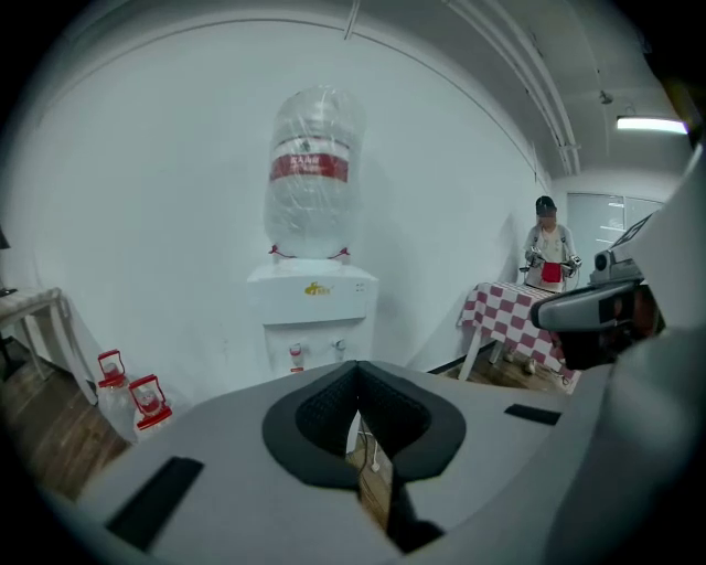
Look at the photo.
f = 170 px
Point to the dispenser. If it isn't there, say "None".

[313, 300]

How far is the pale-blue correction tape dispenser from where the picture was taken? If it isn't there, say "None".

None

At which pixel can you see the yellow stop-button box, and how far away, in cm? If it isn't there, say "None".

None

